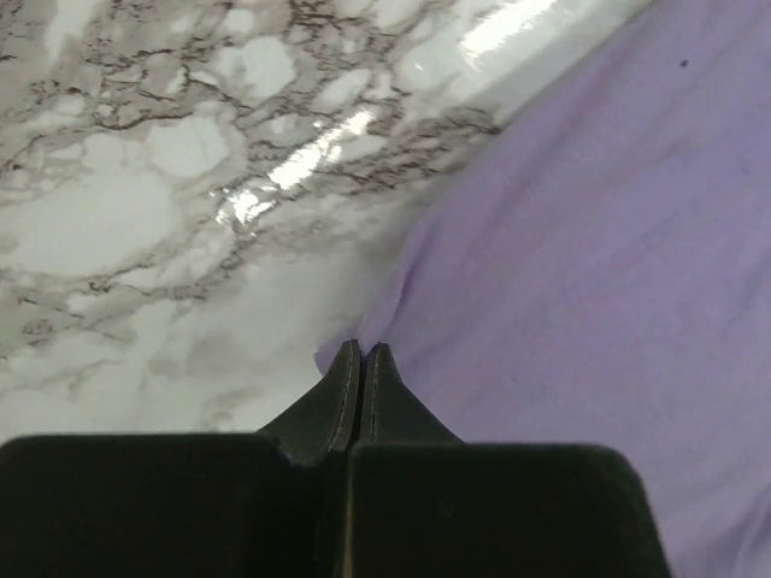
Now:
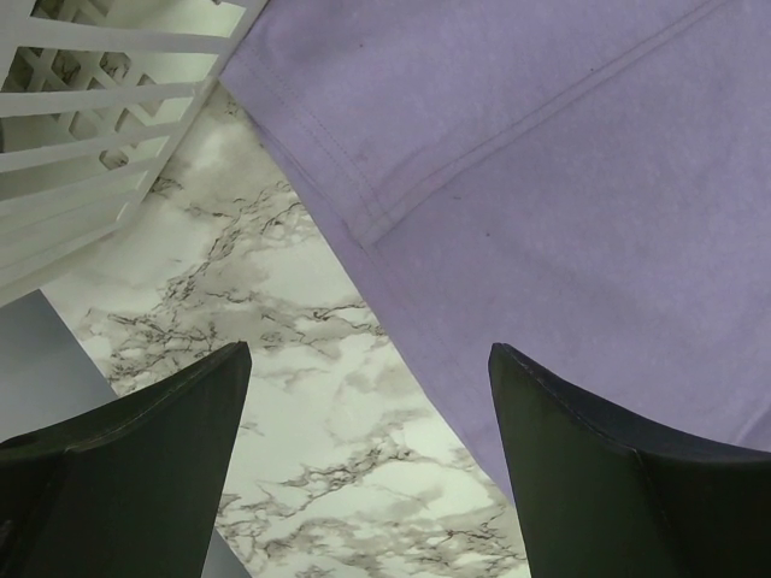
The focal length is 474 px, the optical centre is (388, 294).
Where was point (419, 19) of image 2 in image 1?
out of view
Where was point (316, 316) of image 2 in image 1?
[93, 287]
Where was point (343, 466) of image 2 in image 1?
hidden
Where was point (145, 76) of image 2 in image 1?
out of view
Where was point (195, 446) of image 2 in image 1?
on the gripper
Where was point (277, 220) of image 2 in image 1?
[16, 164]
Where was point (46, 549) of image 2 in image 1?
on the gripper
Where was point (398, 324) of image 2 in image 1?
[200, 280]
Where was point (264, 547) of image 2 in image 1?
out of view
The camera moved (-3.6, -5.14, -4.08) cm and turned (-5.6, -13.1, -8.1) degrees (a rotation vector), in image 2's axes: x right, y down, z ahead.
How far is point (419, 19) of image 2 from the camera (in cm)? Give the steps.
Match in image 1: out of view, so can't triangulate
Depth: about 20.1 cm
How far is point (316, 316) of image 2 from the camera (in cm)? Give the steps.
Match in image 1: (93, 287)
Lens distortion: small
Corrected for the turn = (93, 287) rotated by (5.6, 13.1, 8.1) degrees = (231, 213)
Disparity in y = 213 - 316 = -103 px
Pixels from centre = 213 - 294 = -81 px
Depth = (focal length * move down - pixels from centre * move ahead) / disparity = (474 * (-5.14) - (-81) * (-4.08)) / (-103) = (-2436.36 - 330.48) / (-103) = -2766.84 / (-103) = 26.9 cm
